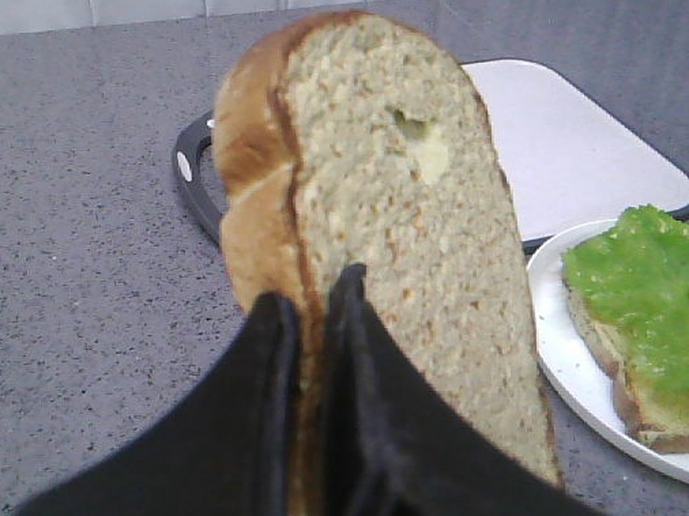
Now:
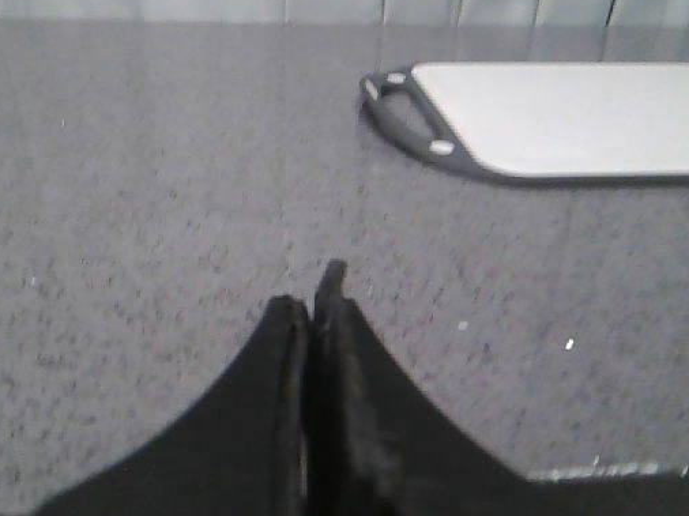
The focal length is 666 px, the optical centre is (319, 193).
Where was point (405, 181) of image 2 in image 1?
[222, 297]
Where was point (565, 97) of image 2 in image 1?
hidden
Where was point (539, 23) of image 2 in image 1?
out of view
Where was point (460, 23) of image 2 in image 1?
[290, 6]
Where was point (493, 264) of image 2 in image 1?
hidden
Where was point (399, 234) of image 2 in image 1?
hidden
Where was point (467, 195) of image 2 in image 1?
hidden
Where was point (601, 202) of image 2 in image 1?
hidden
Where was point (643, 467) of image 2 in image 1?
out of view
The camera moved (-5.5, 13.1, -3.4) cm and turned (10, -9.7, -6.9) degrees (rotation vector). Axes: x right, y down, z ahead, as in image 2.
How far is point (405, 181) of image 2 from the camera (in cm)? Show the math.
Same point in image 1: (222, 297)
Lens distortion: small
Without the rotation = (222, 297) rotated by (-10, 9.7, 6.9) degrees = (314, 412)
Parallax in y = 412 − 181 = 231 px
Pixels from centre = 412 − 193 = 219 px
Depth = (focal length × move down − pixels from centre × move ahead) ÷ parallax = (666 × 13.1 − 219 × (-3.4)) ÷ 231 = (8724.6 − (-744.6)) ÷ 231 = 9469.2 ÷ 231 = 41.0 cm
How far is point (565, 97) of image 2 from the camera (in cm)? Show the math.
Same point in image 1: hidden, so can't triangulate
Estimated depth ≈ 54.2 cm
